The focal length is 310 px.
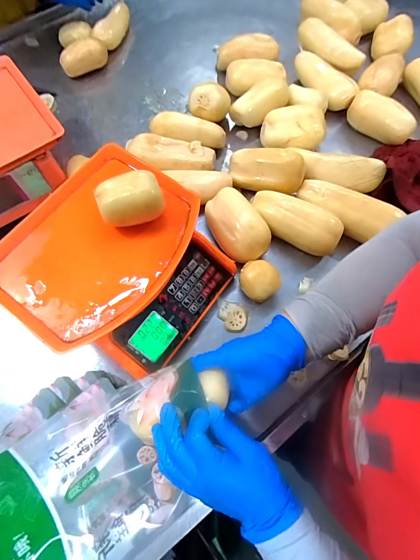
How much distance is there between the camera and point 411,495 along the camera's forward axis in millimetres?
186

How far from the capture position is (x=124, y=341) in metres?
0.43

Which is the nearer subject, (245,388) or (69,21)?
(245,388)

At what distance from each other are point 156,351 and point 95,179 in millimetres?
276

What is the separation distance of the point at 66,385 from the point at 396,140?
76.3 centimetres

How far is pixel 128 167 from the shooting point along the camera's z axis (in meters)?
0.48

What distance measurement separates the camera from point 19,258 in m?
0.43

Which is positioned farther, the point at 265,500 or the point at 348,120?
the point at 348,120

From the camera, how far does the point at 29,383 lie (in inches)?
18.70

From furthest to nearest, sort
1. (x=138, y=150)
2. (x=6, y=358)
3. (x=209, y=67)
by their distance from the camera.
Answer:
(x=209, y=67)
(x=138, y=150)
(x=6, y=358)

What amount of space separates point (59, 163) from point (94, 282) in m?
0.36

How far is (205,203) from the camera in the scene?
22.62 inches

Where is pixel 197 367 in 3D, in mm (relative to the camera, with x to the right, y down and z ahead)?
(-15, 105, 368)

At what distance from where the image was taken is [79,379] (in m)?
0.47

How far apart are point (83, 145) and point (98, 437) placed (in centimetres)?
57.6

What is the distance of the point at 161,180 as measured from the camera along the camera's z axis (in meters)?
0.47

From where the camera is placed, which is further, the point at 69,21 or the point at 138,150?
the point at 69,21

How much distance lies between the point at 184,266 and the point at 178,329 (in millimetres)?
97

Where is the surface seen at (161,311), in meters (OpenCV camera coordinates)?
(-0.072, 0.047, 0.455)

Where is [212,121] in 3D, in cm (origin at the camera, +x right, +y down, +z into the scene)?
(0.6, -32.6, 62.7)

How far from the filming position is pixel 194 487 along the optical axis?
0.30 metres

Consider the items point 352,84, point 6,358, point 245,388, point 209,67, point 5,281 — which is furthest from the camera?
point 209,67

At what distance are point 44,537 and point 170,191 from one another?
0.45m
